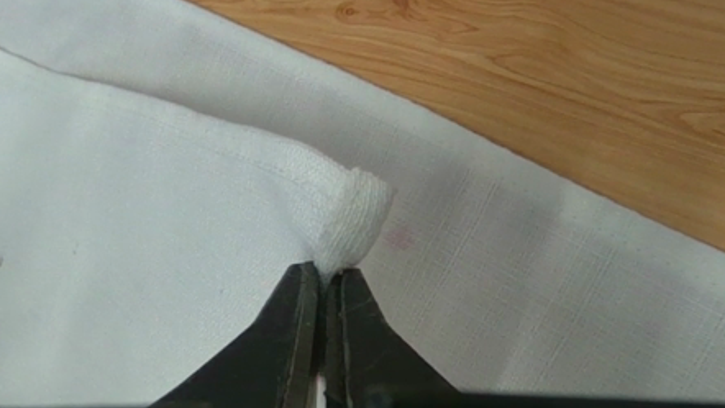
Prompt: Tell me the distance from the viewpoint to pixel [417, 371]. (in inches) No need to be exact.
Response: ~4 inches

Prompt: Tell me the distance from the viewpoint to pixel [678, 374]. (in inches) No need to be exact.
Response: ~7 inches

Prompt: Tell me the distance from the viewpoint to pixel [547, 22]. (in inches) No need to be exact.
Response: ~8 inches

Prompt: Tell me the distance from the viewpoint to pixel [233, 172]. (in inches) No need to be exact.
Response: ~9 inches

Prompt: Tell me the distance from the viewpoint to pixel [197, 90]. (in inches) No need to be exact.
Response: ~10 inches

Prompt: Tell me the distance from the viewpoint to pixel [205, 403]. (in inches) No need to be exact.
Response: ~3 inches

